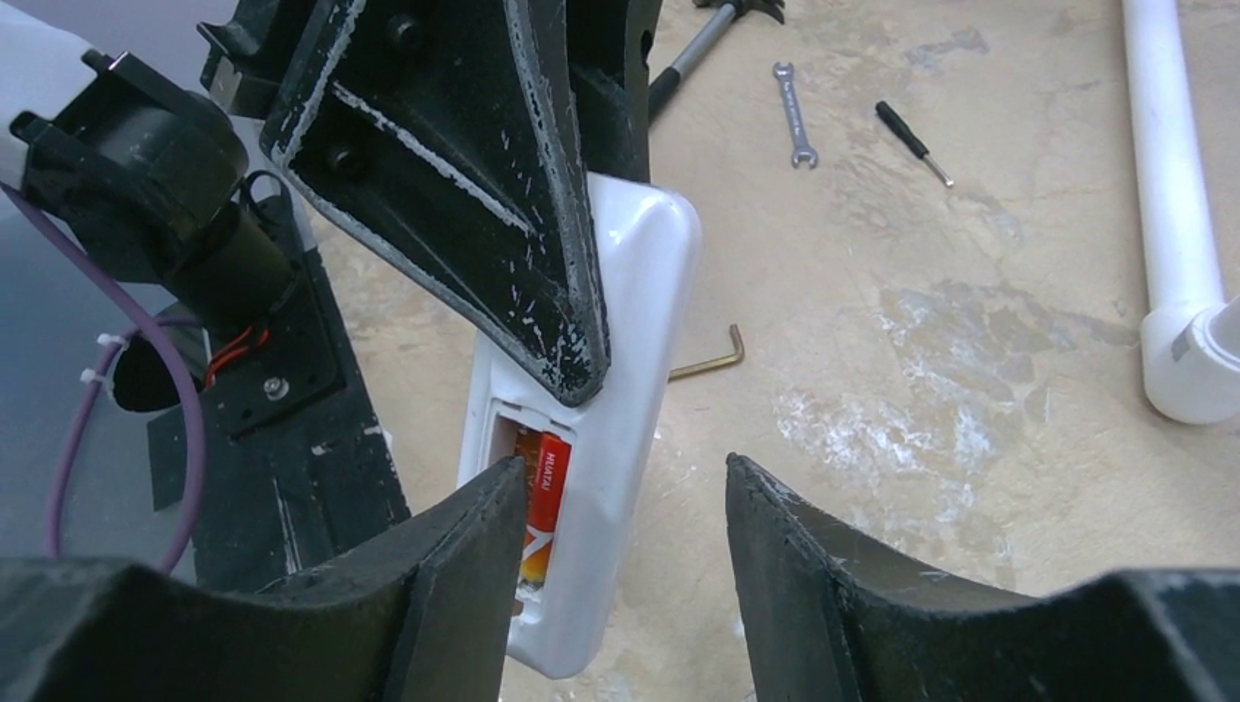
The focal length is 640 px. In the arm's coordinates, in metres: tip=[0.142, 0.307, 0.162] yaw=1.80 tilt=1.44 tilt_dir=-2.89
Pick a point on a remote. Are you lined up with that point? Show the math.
Remote: at (632, 353)
Spot straight below the gripper: (623, 471)
Error right in the picture ≈ 0.007 m
Error up in the picture ≈ 0.016 m
Picture right, in the arm's axes = (cos(yaw), sin(yaw)) = (cos(1.80), sin(1.80)) = (-0.227, 0.974)
Picture up, in the arm's axes = (-sin(yaw), cos(yaw)) = (-0.974, -0.227)
Move = error right × picture right + error up × picture up = 0.007 × (-0.227, 0.974) + 0.016 × (-0.974, -0.227) = (-0.017, 0.003) m
New position = tip + move = (0.142, 0.307) + (-0.017, 0.003) = (0.125, 0.310) m
Distance to move = √((-0.017)² + 0.003²) = 0.017 m
Lined up (within 0.02 m)? 0.017 < 0.02, so yes
